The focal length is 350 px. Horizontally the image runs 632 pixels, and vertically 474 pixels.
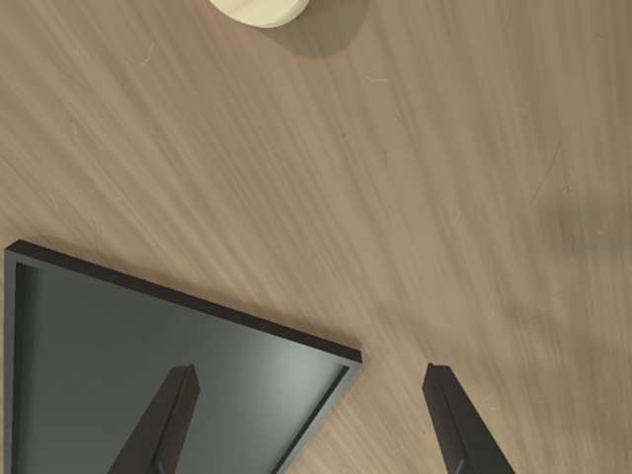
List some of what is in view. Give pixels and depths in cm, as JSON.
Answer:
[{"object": "tray", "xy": [124, 355], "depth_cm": 21.7}]

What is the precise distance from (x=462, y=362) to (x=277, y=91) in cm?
19.5

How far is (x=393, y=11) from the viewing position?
132 mm

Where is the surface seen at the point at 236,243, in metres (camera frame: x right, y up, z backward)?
(-0.041, -0.003, -0.182)

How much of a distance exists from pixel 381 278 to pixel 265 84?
11.4 cm

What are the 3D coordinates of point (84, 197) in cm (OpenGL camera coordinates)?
(-11.3, 1.9, -17.0)

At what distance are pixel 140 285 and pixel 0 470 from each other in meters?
0.254

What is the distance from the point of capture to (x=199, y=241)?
181mm

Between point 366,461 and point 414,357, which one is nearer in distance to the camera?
point 414,357

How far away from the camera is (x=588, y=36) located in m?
0.136

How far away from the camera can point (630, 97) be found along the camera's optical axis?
14.6 centimetres

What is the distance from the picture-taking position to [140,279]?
7.57 inches

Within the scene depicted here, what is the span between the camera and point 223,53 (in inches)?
5.50

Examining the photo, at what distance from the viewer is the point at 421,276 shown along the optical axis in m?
0.191

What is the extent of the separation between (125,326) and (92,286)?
0.031 metres

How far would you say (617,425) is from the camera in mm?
252

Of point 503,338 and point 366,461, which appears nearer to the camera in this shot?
point 503,338

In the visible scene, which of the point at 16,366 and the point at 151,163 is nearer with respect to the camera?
the point at 151,163
